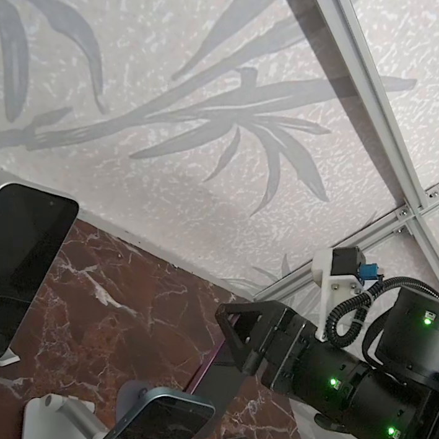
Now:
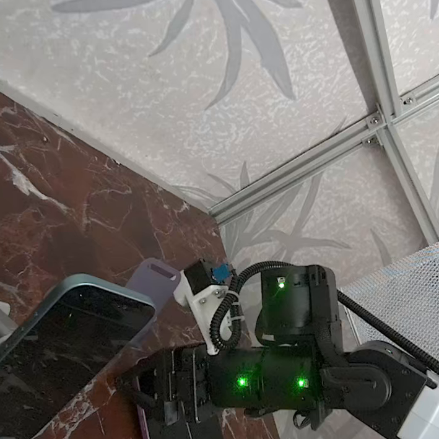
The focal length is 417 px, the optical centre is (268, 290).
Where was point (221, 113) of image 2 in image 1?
[264, 217]
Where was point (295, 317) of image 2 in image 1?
moved
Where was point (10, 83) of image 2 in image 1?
[93, 212]
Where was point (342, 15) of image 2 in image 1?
[366, 134]
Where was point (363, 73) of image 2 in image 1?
[388, 176]
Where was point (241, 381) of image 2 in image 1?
moved
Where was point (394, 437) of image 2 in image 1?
moved
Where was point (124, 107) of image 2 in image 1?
[182, 220]
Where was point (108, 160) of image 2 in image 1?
[168, 266]
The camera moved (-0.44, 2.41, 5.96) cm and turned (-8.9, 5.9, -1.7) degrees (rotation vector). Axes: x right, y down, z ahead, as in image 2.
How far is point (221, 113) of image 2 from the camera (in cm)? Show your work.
In image 1: (264, 217)
Lens distortion: small, but non-square pixels can throw off triangulation
Depth ≈ 64.9 cm
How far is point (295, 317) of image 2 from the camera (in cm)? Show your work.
In image 1: it moved, so can't triangulate
Depth ≈ 37.7 cm
